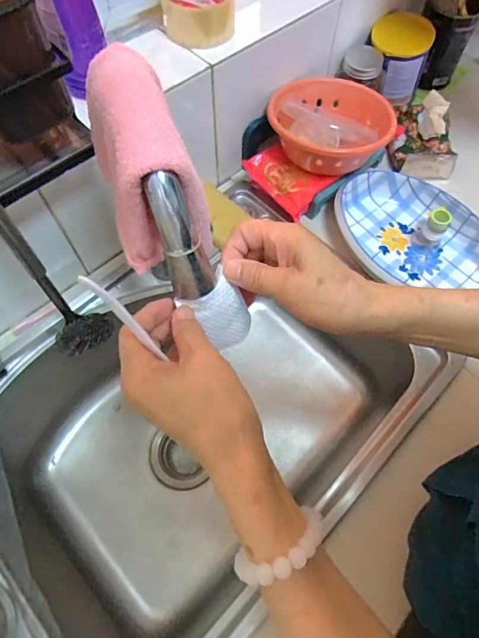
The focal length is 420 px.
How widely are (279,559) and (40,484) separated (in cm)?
52.6

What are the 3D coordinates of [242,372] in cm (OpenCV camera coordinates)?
(0.7, 9.2, 75.2)

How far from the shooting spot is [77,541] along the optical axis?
2.063 ft

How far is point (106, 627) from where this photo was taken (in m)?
0.577

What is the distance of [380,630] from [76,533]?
50.2 centimetres

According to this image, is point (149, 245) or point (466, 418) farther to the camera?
point (466, 418)

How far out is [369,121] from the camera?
622 mm

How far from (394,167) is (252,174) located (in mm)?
241

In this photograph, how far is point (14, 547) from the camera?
1.607 feet

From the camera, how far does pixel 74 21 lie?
1.286 ft

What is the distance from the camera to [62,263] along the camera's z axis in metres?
0.577

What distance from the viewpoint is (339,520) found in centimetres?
47.9

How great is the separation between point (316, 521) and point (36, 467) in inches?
20.72

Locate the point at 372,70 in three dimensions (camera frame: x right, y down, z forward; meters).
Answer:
(0.215, -0.403, 0.645)

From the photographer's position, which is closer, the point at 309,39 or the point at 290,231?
the point at 290,231

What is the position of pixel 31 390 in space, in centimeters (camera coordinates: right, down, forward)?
(-31.1, 10.5, 65.1)

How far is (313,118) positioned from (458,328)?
0.379m

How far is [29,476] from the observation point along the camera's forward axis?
0.644 metres

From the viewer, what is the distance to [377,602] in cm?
44.2

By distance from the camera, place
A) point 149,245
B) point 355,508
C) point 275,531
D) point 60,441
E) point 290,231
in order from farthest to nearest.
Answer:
point 60,441 > point 355,508 > point 149,245 > point 290,231 > point 275,531

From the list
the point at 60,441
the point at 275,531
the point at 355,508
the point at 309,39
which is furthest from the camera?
the point at 60,441

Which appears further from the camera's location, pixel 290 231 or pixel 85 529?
pixel 85 529

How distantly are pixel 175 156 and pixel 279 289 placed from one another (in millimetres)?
109
